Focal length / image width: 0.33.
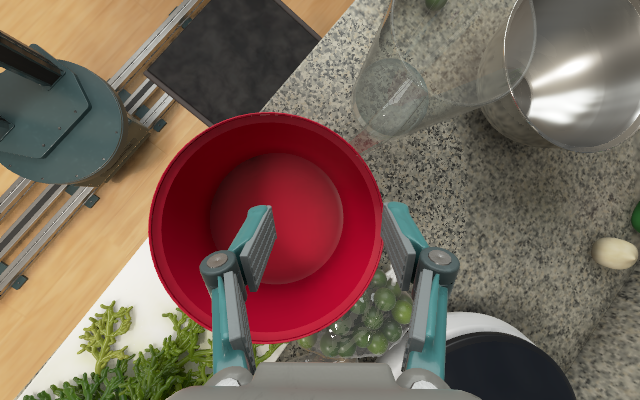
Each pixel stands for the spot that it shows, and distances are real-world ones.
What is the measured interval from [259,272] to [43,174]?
1158mm

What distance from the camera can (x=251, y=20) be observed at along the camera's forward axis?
67.6 centimetres

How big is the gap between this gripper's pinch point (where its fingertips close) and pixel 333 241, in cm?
17.5

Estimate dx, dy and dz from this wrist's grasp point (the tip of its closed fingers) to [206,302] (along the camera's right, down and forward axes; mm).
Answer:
(-107, 75, 74)

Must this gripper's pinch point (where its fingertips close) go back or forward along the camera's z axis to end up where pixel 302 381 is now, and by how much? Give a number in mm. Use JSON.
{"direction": "back", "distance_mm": 84}

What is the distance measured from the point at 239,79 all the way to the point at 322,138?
1.947 ft

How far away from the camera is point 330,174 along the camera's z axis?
288 mm

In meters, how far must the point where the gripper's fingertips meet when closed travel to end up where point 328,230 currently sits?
0.171

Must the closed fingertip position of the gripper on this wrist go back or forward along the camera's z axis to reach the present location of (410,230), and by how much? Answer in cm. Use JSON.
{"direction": "back", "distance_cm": 2.5}

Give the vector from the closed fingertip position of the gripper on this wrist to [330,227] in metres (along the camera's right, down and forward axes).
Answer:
(0.010, 0.019, 0.170)

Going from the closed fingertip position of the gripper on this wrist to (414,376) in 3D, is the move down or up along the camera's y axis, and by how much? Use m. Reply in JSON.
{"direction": "down", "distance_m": 0.027}

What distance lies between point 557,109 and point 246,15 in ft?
2.518

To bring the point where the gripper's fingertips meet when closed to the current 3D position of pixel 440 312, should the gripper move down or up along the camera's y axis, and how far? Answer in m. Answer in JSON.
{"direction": "down", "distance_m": 0.022}

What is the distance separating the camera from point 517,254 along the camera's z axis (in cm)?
34.6

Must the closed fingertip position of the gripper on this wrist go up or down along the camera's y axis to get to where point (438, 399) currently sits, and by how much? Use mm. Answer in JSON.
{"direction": "down", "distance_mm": 21}

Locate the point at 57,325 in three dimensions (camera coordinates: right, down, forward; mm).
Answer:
(-1159, 554, 1024)

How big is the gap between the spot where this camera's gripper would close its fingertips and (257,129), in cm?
13.1

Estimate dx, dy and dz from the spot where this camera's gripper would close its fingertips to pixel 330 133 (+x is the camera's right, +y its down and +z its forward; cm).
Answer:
(0.5, -7.7, 7.3)

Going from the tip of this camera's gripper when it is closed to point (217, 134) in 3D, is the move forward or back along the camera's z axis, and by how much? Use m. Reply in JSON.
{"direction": "forward", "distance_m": 0.062}

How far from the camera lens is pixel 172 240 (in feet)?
0.678
